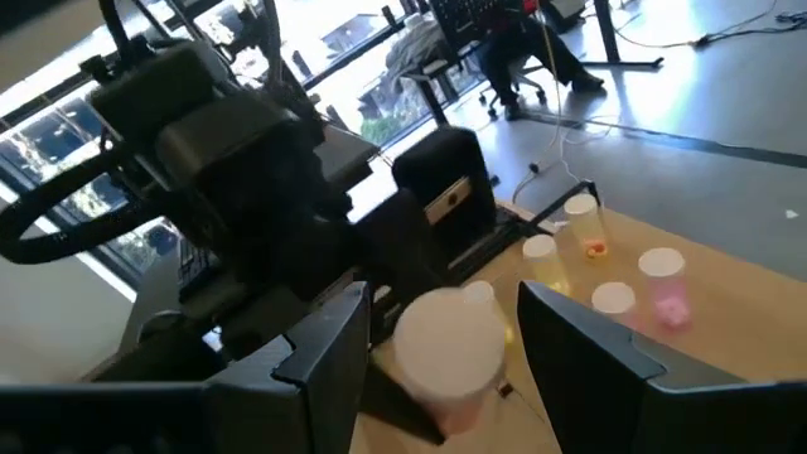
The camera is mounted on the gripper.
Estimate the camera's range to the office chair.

Approx. 308.1 centimetres

